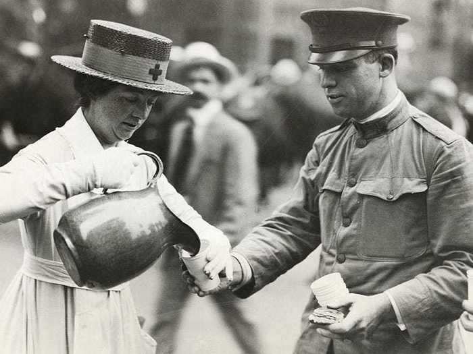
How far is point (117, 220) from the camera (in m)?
1.492
